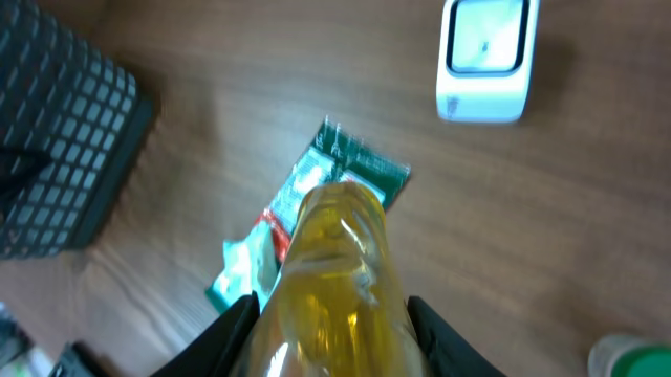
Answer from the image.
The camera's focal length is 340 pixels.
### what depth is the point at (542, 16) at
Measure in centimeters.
39.6cm

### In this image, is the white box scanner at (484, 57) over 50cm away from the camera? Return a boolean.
False

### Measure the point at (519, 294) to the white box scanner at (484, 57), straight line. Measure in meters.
0.244m

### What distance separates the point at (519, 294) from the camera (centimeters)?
34.3cm

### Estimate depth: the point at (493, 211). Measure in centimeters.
37.0cm

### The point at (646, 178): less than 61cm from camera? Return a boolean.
True

